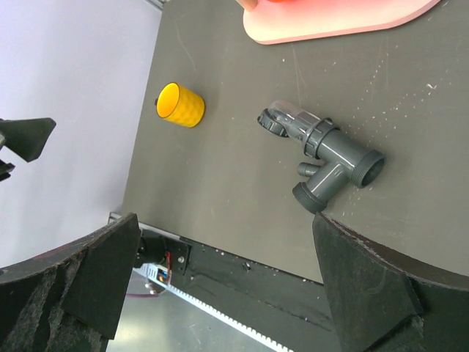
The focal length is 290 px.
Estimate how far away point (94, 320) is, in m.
0.099
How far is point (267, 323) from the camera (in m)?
0.496
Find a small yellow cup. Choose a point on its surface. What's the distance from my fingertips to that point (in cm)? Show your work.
Where the fingertips would meet: at (227, 217), depth ~ 14.9 cm
Small yellow cup: at (180, 105), depth ~ 65.2 cm
Ahead = object depth - fingertip depth = 65.2 - 14.9 = 50.3 cm
Right of the fingertips ~ -11.8 cm
Down from the fingertips ~ -18.6 cm
Distance = sqrt(ahead**2 + right**2 + down**2) = sqrt(50.3**2 + (-11.8)**2 + (-18.6)**2) = 54.9 cm
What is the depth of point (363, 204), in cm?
43.3
